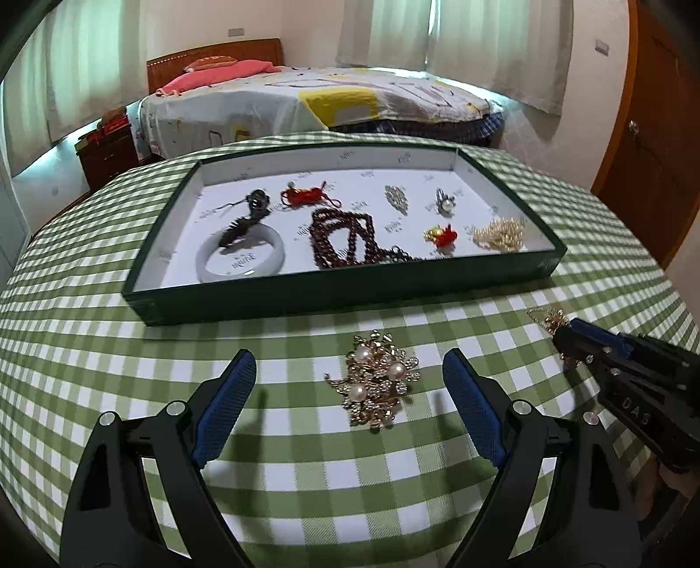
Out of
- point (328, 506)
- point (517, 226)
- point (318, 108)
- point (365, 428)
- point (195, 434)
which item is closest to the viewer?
point (195, 434)

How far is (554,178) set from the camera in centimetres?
40.6

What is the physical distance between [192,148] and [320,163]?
0.875 metres

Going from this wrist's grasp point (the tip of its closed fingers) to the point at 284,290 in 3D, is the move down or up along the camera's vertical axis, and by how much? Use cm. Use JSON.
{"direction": "up", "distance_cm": 3.0}

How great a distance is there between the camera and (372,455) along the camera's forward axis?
0.107m

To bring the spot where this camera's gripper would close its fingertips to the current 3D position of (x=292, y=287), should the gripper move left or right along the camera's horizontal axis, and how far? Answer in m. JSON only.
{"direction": "left", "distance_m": 0.031}

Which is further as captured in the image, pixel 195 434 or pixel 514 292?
pixel 514 292

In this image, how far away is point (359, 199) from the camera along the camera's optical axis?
0.842 ft

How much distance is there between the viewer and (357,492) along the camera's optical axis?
95 millimetres

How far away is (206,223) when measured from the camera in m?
0.223

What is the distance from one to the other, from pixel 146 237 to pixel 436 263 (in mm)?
202

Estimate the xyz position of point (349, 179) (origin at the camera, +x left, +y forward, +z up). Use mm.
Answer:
(1, 287, 115)

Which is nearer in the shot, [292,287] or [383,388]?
[383,388]

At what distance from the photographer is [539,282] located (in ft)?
0.632

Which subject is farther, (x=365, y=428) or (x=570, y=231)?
(x=570, y=231)

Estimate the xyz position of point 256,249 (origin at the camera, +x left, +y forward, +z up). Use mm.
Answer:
(73, 200, 26)

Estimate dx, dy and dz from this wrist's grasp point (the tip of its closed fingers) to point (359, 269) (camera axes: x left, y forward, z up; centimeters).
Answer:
(-0.5, 1.1, 4.1)

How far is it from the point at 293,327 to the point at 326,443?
70 mm

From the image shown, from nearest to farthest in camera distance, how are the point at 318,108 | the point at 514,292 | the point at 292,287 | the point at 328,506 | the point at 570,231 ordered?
1. the point at 328,506
2. the point at 292,287
3. the point at 514,292
4. the point at 570,231
5. the point at 318,108

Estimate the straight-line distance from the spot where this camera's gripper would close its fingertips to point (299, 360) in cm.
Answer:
3.1

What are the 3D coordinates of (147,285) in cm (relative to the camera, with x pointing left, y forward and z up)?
(14.2, 15.0, -0.2)

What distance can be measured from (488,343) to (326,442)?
113 millimetres

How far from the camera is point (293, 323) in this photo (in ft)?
0.518

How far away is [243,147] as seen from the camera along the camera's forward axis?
0.376 m

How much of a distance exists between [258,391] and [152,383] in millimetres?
70

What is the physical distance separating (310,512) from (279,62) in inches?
121.37

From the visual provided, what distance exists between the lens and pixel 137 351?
0.432 feet
